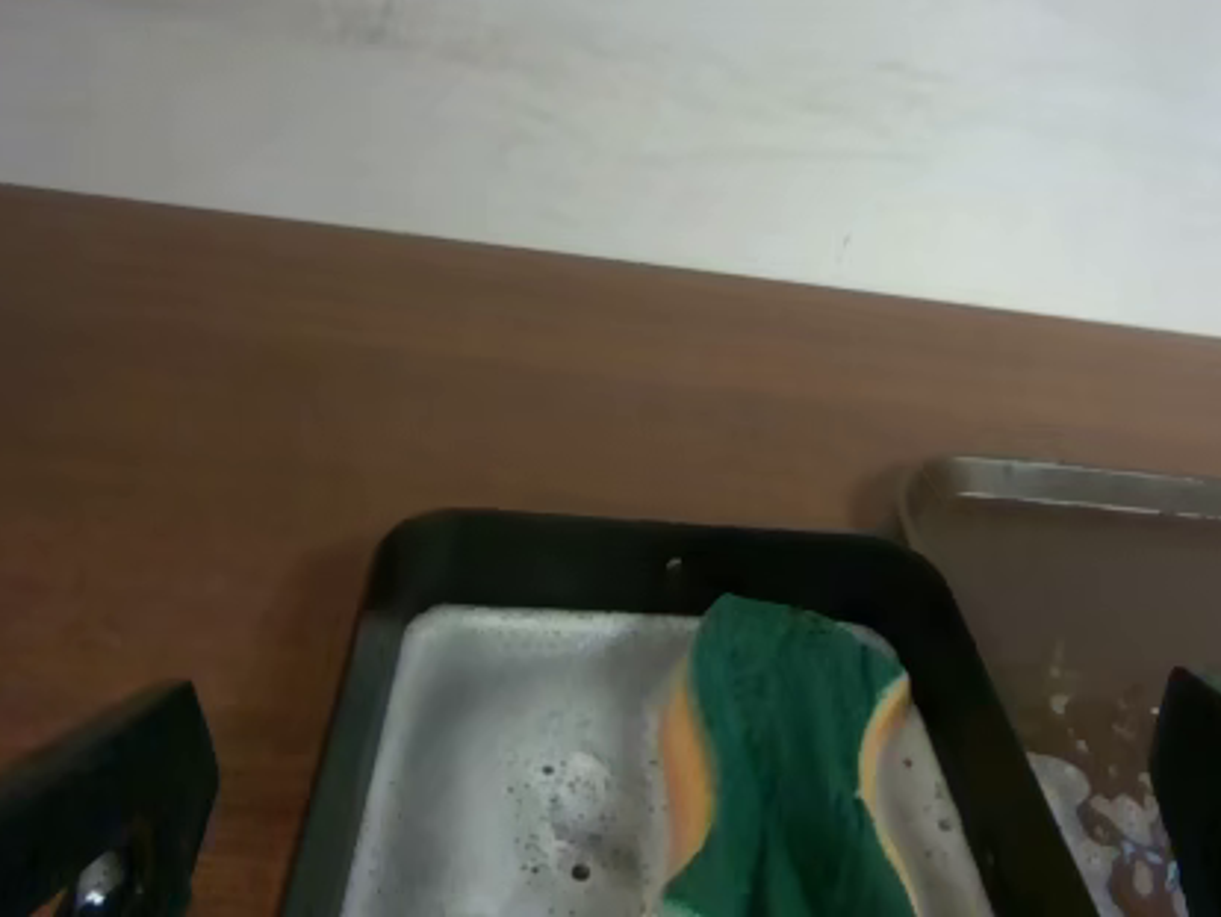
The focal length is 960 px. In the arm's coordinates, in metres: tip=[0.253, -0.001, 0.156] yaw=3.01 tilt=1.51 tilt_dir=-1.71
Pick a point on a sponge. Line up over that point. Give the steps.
Sponge: at (774, 759)
Going straight down, the gripper lands: below the image
Error right in the image ≈ 0.044 m
Error up in the image ≈ 0.112 m
Image right, in the arm's axes = (cos(yaw), sin(yaw)) = (cos(3.01), sin(3.01)) = (-0.991, 0.131)
Image up, in the arm's axes = (-sin(yaw), cos(yaw)) = (-0.131, -0.991)
Move = error right × image right + error up × image up = 0.044 × (-0.991, 0.131) + 0.112 × (-0.131, -0.991) = (-0.058, -0.105) m
Target = tip + move = (0.253, -0.001) + (-0.058, -0.105) = (0.195, -0.106) m
Distance to move = √((-0.058)² + (-0.105)²) = 0.120 m
Lined up to begin with (within 0.02 m)? 0.120 ≥ 0.02, so no
